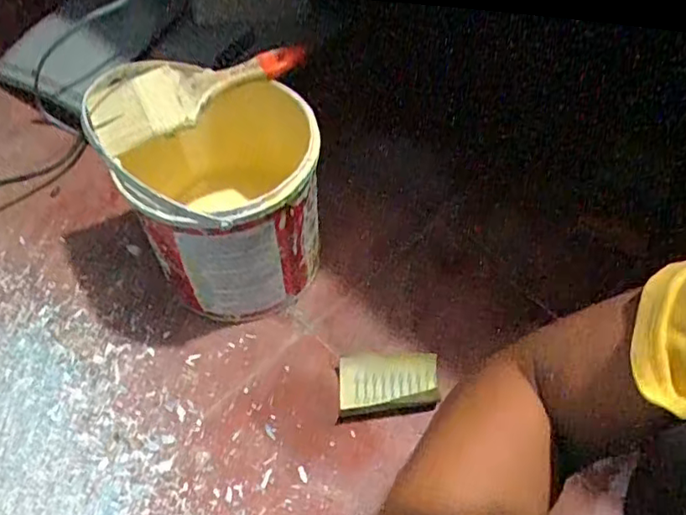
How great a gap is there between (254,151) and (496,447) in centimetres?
49.5

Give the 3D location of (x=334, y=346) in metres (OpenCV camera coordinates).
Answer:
(-0.009, 0.093, 0.630)

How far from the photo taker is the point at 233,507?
54.3 centimetres

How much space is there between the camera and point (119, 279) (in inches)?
26.40

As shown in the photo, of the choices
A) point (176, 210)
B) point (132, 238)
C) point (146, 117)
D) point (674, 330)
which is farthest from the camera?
point (132, 238)

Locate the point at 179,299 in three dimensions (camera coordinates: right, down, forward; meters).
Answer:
(-0.175, 0.045, 0.646)

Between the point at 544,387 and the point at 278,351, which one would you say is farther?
the point at 278,351

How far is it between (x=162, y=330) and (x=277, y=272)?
0.481 ft

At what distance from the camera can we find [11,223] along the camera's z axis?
2.366 feet

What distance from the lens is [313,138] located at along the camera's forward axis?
551mm

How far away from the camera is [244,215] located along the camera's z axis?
49.0cm

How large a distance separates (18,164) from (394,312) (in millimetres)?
509

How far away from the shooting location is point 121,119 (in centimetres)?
53.4

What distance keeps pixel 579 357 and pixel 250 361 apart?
396 mm

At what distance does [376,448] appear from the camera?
0.572 m

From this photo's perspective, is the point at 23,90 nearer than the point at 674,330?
No

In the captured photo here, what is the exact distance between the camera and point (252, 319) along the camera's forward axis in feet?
2.077

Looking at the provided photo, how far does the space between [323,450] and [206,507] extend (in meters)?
0.115

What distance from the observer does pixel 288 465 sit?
562 mm

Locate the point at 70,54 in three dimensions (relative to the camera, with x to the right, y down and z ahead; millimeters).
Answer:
(-335, -250, 745)

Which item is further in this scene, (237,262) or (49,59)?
(49,59)

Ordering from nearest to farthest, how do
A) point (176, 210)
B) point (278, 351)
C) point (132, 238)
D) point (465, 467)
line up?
point (465, 467) < point (176, 210) < point (278, 351) < point (132, 238)
